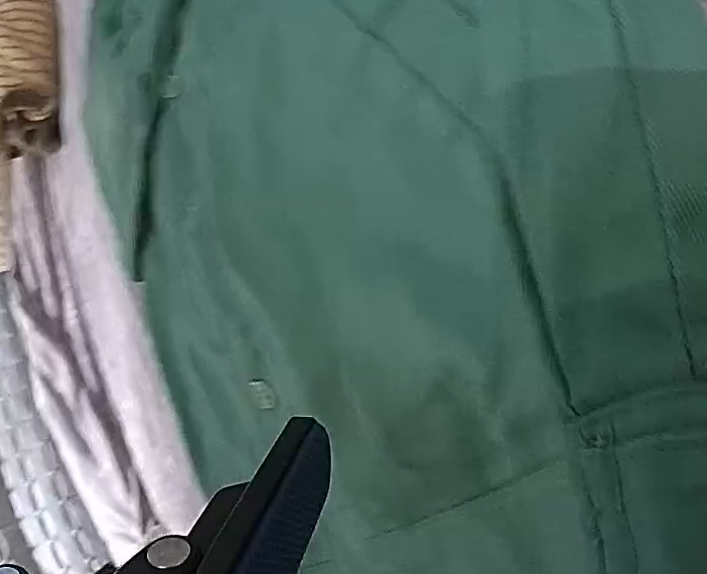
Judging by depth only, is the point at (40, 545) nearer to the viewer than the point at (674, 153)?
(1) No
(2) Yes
1

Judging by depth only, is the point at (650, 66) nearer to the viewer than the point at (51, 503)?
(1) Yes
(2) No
1

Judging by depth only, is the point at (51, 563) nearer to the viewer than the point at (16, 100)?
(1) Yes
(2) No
2

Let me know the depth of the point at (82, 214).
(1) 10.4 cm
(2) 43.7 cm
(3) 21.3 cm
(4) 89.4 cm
4

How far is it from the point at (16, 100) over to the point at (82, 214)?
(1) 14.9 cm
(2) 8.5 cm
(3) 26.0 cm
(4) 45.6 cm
3

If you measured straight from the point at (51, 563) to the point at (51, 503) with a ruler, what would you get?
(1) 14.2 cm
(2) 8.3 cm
1

